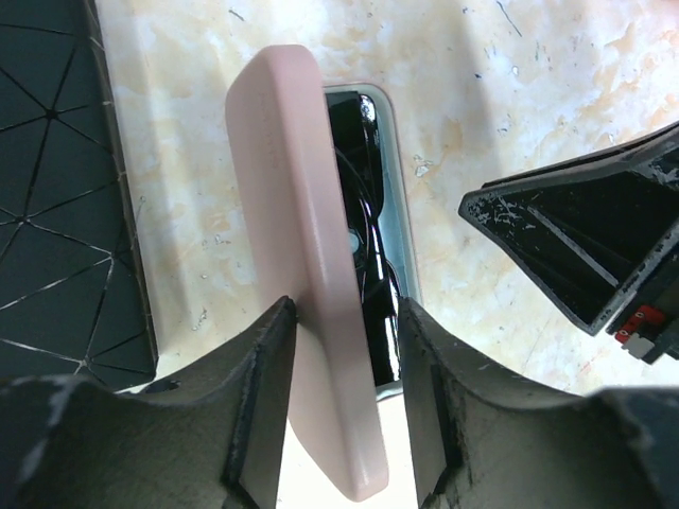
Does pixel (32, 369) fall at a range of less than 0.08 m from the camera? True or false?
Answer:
false
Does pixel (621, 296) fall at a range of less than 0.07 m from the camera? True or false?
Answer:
false
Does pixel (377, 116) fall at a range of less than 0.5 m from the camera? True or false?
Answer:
true
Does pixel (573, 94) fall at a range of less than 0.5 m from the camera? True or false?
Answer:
true
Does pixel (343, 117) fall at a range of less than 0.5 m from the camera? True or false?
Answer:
true
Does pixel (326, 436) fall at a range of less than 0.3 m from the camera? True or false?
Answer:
true
